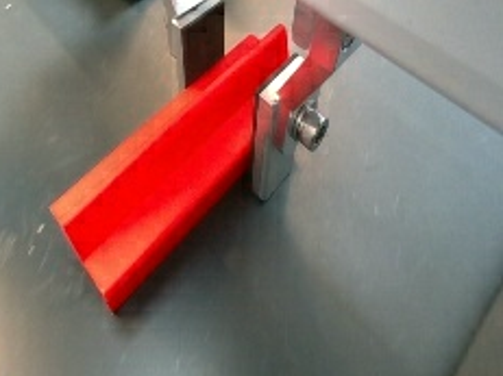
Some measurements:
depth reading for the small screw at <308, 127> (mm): 122
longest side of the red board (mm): 110
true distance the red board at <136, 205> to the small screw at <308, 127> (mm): 67
